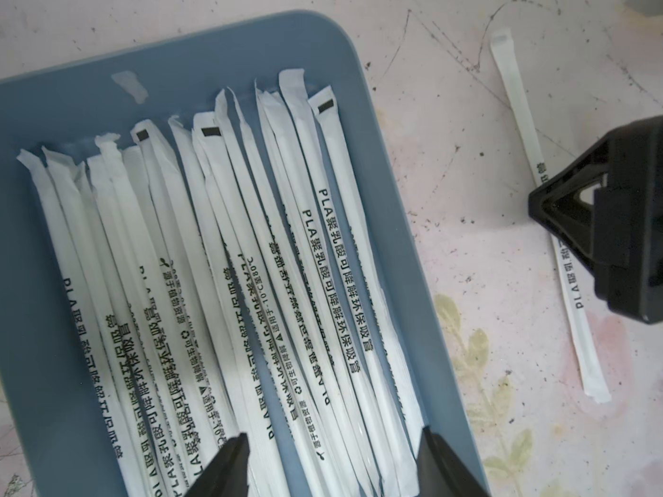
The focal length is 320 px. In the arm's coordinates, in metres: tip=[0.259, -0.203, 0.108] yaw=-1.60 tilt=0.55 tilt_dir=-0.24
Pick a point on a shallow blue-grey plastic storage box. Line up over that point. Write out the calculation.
Shallow blue-grey plastic storage box: at (51, 108)
Where the gripper would land: (317, 384)
Offset right in the picture ≈ -0.127 m
Offset up in the picture ≈ 0.128 m
Picture right, in the arm's axes = (cos(yaw), sin(yaw)) = (cos(-1.60), sin(-1.60)) = (-0.029, -1.000)
Picture up, in the arm's axes = (-sin(yaw), cos(yaw)) = (1.000, -0.029)
Move = offset right × picture right + offset up × picture up = -0.127 × (-0.029, -1.000) + 0.128 × (1.000, -0.029) = (0.132, 0.123) m
Goal = tip + move = (0.259, -0.203) + (0.132, 0.123) = (0.391, -0.080) m
Distance to move = √(0.132² + 0.123²) = 0.180 m
Lined up to begin with (within 0.02 m)? 0.180 ≥ 0.02, so no
